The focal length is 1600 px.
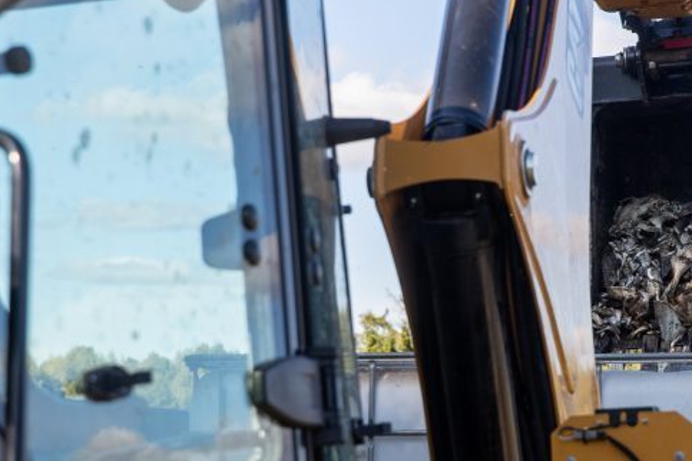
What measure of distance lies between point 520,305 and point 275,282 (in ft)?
3.91

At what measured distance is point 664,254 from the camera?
310 inches

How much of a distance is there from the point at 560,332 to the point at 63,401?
5.88 ft

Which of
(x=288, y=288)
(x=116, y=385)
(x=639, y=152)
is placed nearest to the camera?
(x=116, y=385)

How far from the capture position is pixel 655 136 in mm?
8439

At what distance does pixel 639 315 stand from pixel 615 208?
2.55 ft

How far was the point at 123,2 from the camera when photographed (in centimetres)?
212

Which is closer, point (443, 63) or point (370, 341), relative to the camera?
point (443, 63)

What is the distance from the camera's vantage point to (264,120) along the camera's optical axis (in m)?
2.37

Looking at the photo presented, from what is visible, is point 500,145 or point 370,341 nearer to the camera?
point 500,145

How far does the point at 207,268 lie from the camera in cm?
222

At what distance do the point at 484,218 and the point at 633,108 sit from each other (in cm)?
502

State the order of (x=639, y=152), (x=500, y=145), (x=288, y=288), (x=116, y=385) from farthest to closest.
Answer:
1. (x=639, y=152)
2. (x=500, y=145)
3. (x=288, y=288)
4. (x=116, y=385)

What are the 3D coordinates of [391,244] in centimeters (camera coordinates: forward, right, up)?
(344, 10, -3)

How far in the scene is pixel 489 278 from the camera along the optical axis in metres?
3.38

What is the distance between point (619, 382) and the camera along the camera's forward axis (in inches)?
222

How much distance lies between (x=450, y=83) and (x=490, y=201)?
271mm

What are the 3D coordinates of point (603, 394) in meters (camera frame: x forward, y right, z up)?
(5.63, 0.91, -0.58)

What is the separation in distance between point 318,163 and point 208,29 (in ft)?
1.08

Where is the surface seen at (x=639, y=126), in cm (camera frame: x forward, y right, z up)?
(838, 156, 55)

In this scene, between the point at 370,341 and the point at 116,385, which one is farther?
the point at 370,341

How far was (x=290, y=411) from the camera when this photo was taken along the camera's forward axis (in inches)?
88.6

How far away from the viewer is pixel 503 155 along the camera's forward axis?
3.27m
